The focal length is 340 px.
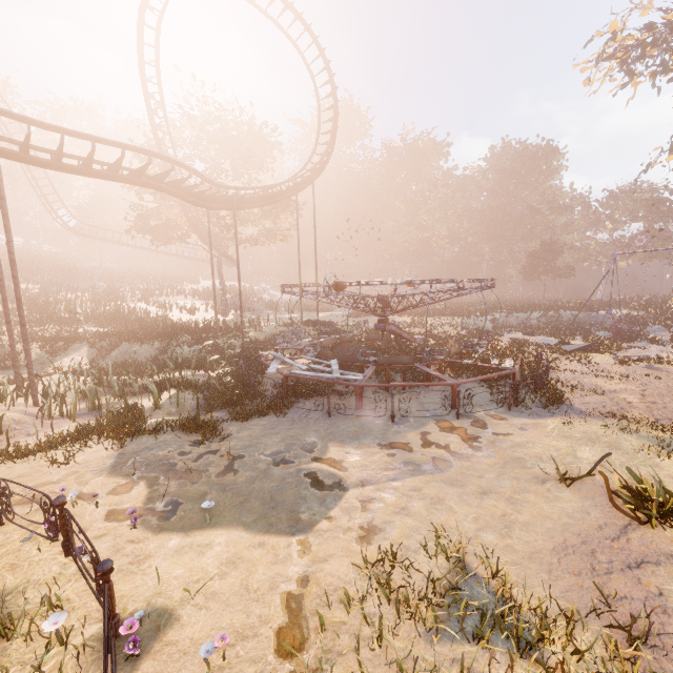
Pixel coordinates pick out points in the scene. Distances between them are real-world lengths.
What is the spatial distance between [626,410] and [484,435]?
4838 mm

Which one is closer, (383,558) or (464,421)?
(383,558)

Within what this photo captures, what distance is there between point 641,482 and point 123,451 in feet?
36.7

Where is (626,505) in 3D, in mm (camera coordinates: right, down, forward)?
(4755, 2770, 5523)

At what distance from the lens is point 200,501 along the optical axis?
6.59 meters

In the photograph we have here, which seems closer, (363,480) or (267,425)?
(363,480)

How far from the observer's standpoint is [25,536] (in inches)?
222

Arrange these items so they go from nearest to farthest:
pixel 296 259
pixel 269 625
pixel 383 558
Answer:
pixel 269 625
pixel 383 558
pixel 296 259

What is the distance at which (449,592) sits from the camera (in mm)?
4391

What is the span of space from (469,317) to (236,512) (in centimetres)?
2876

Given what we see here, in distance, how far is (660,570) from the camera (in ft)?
15.1

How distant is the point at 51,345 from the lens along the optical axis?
19297mm

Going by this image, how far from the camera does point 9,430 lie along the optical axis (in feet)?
32.7

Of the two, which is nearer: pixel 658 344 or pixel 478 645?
pixel 478 645

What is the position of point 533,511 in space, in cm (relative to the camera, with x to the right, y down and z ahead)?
(348, 309, 594)

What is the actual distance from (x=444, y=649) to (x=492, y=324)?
98.7 ft

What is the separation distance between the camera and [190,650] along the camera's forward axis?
3807 millimetres

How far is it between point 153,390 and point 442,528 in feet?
35.5

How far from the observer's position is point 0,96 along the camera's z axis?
35.1m

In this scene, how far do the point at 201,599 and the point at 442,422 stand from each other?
7564 mm

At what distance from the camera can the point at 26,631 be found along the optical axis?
406cm

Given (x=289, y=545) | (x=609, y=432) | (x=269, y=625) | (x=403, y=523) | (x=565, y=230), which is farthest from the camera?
(x=565, y=230)

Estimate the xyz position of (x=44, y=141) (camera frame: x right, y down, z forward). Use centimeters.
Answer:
(-4645, -3105, 5356)
